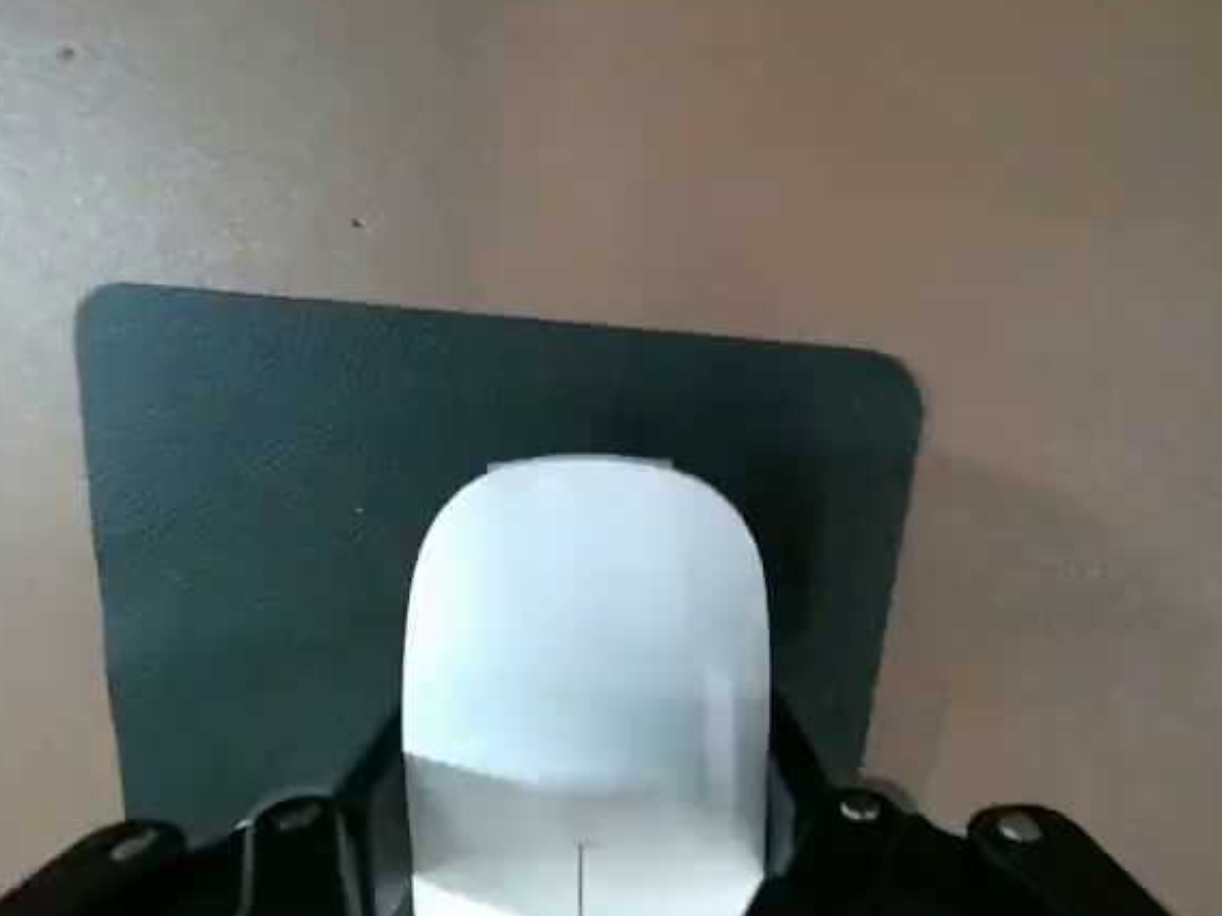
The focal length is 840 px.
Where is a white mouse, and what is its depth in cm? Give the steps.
Location: (587, 660)
Edge pixels: (404, 698), (768, 698)
Span in pixels = 768 - 404 = 364 px
True span ≈ 5.8 cm
Distance = focal length × true span / span in pixels = 840 × 5.8 / 364 = 13.4 cm
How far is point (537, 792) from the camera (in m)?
0.131
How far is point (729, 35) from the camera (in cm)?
13.8
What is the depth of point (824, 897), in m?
0.081
